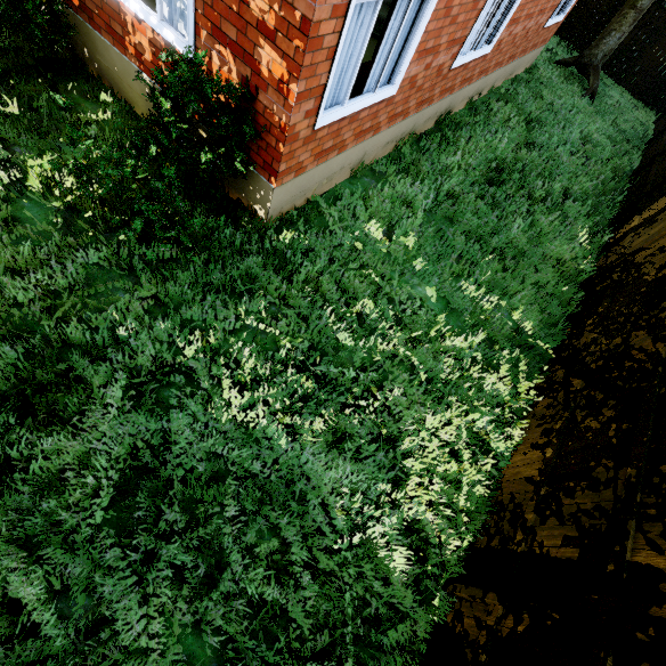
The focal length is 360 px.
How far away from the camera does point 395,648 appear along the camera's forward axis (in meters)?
3.52

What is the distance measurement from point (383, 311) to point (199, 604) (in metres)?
4.04

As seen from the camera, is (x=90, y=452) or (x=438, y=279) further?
(x=438, y=279)

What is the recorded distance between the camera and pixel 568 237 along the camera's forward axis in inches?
296

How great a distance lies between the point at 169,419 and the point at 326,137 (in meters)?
4.11

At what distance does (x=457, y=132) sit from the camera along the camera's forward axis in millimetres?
8610

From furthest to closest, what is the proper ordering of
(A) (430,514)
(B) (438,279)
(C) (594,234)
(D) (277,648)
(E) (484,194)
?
(C) (594,234), (E) (484,194), (B) (438,279), (A) (430,514), (D) (277,648)

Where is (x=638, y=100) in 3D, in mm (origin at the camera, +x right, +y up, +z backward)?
(12506, 9500, -15090)

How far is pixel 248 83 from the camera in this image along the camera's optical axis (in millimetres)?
4171

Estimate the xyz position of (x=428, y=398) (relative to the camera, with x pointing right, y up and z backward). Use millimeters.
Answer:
(1264, -875, -4832)

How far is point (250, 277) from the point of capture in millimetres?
5014

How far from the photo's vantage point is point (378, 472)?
429cm

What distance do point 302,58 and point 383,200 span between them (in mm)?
3383

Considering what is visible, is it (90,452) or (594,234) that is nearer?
(90,452)

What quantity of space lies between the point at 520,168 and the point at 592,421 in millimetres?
6549

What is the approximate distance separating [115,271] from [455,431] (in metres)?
4.78

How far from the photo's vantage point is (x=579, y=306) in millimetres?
6785

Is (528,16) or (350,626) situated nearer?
(350,626)

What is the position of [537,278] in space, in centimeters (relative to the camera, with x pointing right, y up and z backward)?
(396, 104, -707)

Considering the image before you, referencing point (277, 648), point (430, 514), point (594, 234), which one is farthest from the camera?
point (594, 234)

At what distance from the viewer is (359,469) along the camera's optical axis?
4.16 meters

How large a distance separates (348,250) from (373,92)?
2.20m

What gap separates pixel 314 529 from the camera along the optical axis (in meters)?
3.79
